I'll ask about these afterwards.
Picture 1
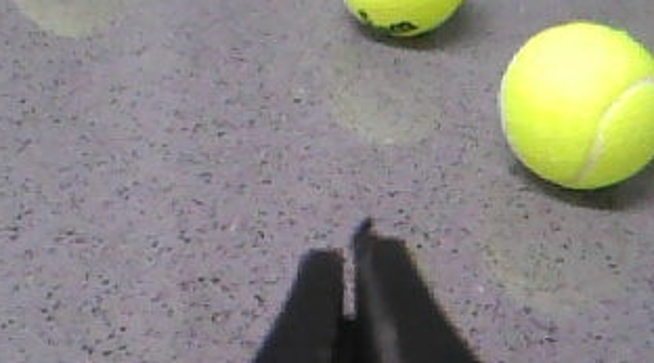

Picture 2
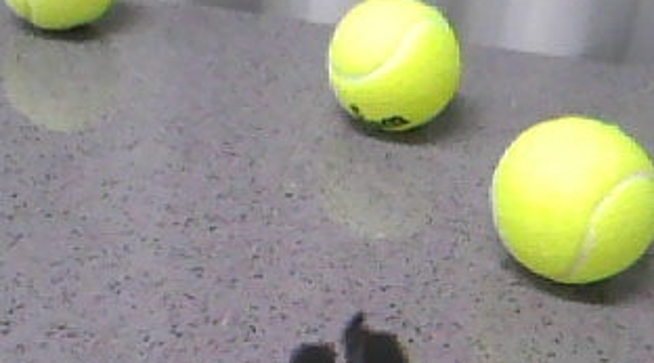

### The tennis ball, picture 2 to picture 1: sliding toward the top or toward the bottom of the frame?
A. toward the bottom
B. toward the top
B

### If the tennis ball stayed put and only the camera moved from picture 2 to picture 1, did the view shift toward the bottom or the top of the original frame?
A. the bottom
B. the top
A

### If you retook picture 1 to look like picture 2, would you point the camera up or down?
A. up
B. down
A

